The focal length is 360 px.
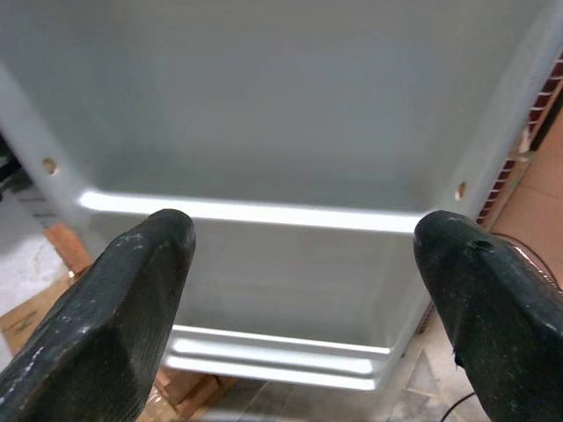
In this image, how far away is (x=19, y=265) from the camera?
3.582 feet

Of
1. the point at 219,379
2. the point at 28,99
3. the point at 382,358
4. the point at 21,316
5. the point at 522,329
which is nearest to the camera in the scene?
the point at 522,329

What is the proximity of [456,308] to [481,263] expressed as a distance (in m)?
0.014

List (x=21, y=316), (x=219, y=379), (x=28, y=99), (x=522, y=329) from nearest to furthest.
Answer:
(x=522, y=329) → (x=28, y=99) → (x=219, y=379) → (x=21, y=316)

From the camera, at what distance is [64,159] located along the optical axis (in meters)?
0.311

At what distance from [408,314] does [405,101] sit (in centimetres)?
25.3

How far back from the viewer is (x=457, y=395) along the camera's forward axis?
2.642 feet

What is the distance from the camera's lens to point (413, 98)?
0.270 m

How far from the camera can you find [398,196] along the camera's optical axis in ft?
1.067

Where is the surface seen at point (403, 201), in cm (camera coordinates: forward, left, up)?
(32.6, -10.9, 0.7)

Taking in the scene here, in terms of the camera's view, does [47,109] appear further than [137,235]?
Yes

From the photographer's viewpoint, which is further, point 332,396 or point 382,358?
point 332,396

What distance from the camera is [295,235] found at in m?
0.345

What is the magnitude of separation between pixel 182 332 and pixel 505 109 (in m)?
0.485

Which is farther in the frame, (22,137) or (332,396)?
(332,396)

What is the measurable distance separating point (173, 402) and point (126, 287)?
80.3 cm

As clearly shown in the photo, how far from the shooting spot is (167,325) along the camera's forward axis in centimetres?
8.4

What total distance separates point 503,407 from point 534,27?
21.3cm

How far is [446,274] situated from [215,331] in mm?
488

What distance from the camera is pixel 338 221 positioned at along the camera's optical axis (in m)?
0.325

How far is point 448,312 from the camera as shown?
0.274 feet

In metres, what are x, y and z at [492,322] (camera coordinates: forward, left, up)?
(0.068, -0.040, -0.022)

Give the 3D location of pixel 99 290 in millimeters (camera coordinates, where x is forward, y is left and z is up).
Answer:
(61, 32, -14)
